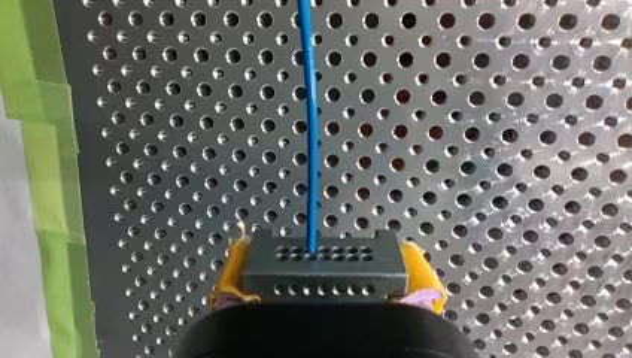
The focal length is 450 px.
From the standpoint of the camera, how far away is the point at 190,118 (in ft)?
0.930

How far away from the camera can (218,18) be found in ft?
0.855

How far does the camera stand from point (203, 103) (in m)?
0.279

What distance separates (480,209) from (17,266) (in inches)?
13.62

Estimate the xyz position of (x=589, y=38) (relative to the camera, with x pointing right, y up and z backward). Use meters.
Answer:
(0.140, 0.079, -0.232)

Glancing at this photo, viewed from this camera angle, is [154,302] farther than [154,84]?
Yes

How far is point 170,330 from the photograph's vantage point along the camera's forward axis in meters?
0.346

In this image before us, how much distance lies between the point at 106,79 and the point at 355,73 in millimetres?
158

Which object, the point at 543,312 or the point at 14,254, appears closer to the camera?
the point at 543,312

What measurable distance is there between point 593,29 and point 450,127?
0.085 m

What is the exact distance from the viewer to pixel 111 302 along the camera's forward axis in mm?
344

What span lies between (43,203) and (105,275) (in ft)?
0.221

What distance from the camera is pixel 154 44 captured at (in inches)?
10.73

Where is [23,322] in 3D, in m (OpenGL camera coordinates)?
(-0.243, -0.108, -0.371)

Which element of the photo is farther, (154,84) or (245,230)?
(245,230)

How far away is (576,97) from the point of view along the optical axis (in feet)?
0.795

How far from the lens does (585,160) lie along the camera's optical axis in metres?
0.252

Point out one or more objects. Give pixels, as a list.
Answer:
- dark grey connector (325, 276)
- blue cable (310, 112)
